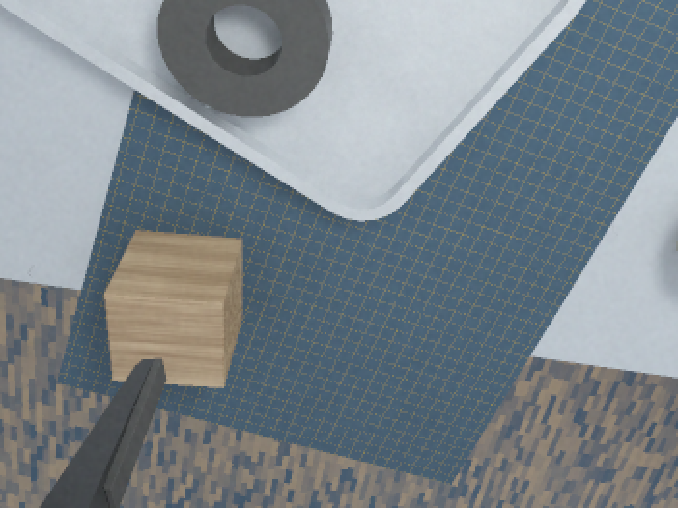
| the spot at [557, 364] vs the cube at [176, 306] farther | The spot at [557, 364] |
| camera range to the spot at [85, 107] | 41.5 cm |
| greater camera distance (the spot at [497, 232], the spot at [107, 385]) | The spot at [107, 385] |
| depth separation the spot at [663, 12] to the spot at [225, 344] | 6.5 cm |
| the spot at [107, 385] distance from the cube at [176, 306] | 13.0 cm |
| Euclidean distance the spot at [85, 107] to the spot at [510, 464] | 141.4 cm |
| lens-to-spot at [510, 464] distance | 166.9 cm |
